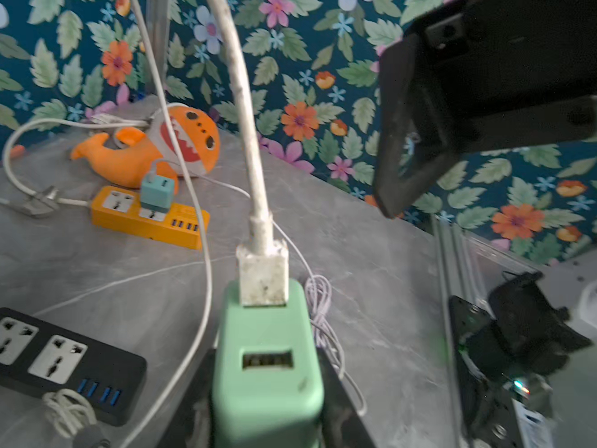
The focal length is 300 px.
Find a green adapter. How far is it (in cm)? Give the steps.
Location: (268, 355)
Edges: (214, 370), (320, 370)
Apparent span = 320 − 214 = 106 px
Physical span ≈ 2.4 cm
Depth = focal length × physical span ÷ apparent span = 300 × 2.4 ÷ 106 = 6.8 cm
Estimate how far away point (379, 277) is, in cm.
52.1
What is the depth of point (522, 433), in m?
0.372
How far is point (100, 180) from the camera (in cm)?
49.0
